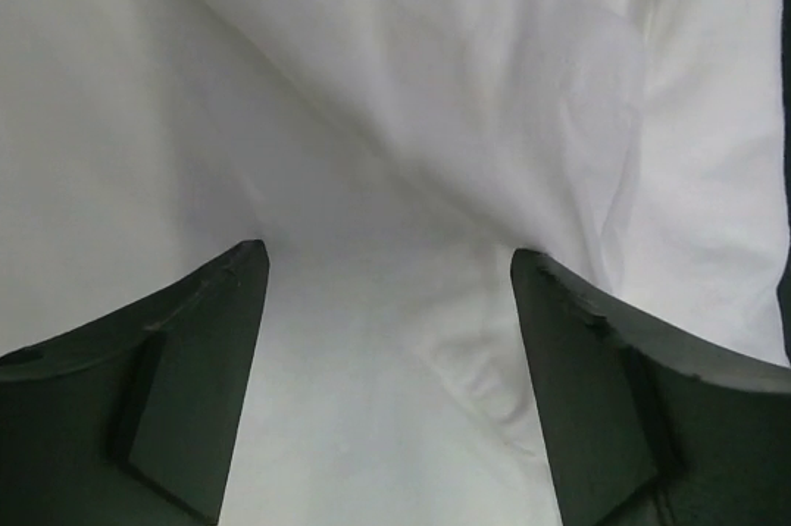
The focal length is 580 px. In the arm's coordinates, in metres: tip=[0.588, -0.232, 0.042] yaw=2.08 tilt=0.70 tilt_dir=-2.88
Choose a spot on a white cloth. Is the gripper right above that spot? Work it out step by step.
White cloth: pixel (400, 56)
Going straight down, the gripper lands at: (378, 240)
Gap right in the picture ≈ 0.006 m
Gap up in the picture ≈ 0.052 m
Picture right, in the arm's axes = (cos(yaw), sin(yaw)) = (cos(2.08), sin(2.08)) = (-0.487, 0.873)
Picture up, in the arm's axes = (-sin(yaw), cos(yaw)) = (-0.873, -0.487)
Move = gap right × picture right + gap up × picture up = 0.006 × (-0.487, 0.873) + 0.052 × (-0.873, -0.487) = (-0.048, -0.020) m
New position = tip + move = (0.588, -0.232) + (-0.048, -0.020) = (0.540, -0.252) m
Length of the move = √((-0.048)² + (-0.020)²) = 0.052 m
Lined up (within 0.02 m)? 0.052 ≥ 0.02, so no
